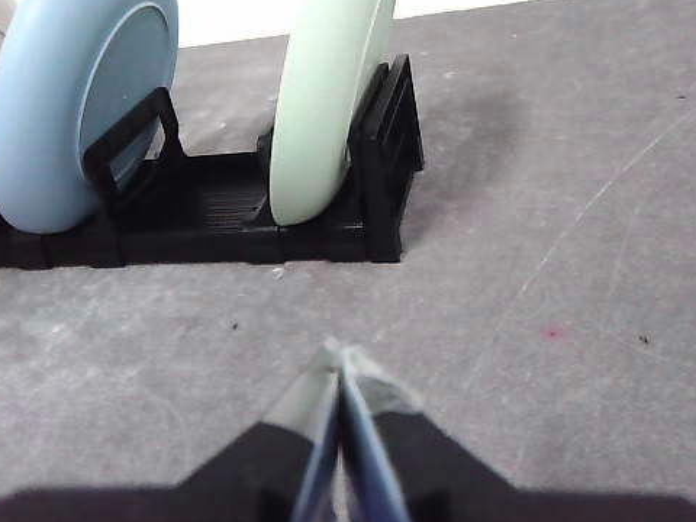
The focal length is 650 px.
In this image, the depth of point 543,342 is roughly 11.7 inches.
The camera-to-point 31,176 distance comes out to 13.7 inches.
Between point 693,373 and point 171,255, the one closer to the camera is point 693,373.
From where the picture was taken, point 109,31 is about 13.8 inches away.
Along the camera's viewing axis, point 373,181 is 13.5 inches out.
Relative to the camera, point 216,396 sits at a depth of 12.1 inches.
